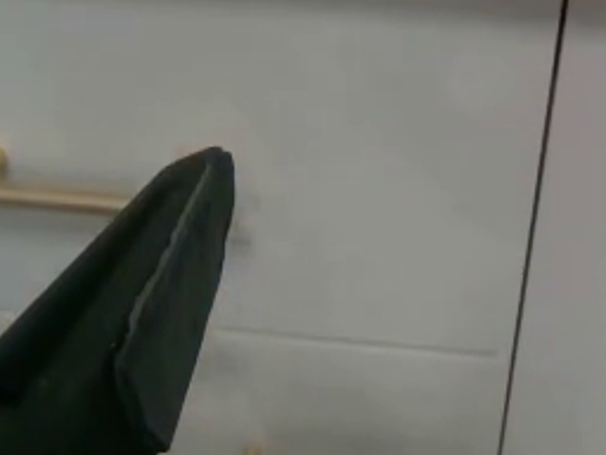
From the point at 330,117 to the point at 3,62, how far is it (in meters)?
0.139

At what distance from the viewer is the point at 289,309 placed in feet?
1.501

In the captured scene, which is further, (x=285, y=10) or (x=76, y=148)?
(x=76, y=148)

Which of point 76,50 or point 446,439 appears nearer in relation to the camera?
point 76,50

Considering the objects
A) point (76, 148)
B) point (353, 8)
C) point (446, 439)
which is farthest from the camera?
point (446, 439)

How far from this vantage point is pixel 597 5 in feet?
0.924

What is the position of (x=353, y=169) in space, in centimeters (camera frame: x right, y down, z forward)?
(2.5, -2.8, 37.1)

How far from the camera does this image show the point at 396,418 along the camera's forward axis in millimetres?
525

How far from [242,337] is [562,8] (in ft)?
0.918

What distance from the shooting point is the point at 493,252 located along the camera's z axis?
396 millimetres

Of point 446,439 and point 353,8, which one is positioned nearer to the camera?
point 353,8

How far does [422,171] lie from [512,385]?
0.186 m

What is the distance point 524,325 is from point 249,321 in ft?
0.522

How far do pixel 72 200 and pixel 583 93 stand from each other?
0.797ft

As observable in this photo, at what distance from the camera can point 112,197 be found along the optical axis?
0.401 meters

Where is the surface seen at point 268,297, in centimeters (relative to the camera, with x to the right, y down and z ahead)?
(-1.7, 3.9, 45.3)

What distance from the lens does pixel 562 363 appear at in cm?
45.6

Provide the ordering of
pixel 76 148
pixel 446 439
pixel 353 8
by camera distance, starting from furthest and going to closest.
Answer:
pixel 446 439
pixel 76 148
pixel 353 8

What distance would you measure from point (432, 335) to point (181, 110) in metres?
0.195

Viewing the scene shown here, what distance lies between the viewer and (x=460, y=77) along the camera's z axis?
32.0 cm

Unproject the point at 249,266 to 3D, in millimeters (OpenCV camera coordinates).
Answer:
(-26, 20, 435)

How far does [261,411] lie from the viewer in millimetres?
543

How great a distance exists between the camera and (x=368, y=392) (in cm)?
50.6
